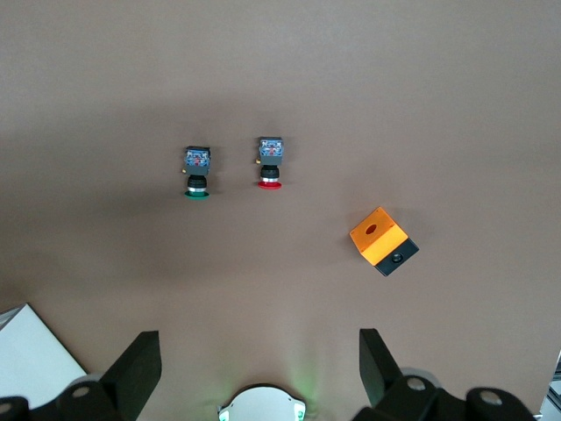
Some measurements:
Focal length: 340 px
> At what distance from the camera does point (x=458, y=177) appear, in mm? Format: JSON
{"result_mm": 578}
> what depth is point (x=361, y=264) at
I need it in mm. Format: JSON
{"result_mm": 631}
> Is point (x=520, y=333) further back in the scene than point (x=263, y=155)? Format: JSON
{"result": true}
> For point (x=362, y=75) and point (x=90, y=354), which is farther from the camera? Format: JSON
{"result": "point (x=90, y=354)"}
> What's the straight distance from point (x=263, y=155) over to point (x=362, y=75), in mm? Format: JSON
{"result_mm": 190}
> From this vantage point, how far off is point (x=256, y=215), in mm? Format: JSON
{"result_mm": 577}
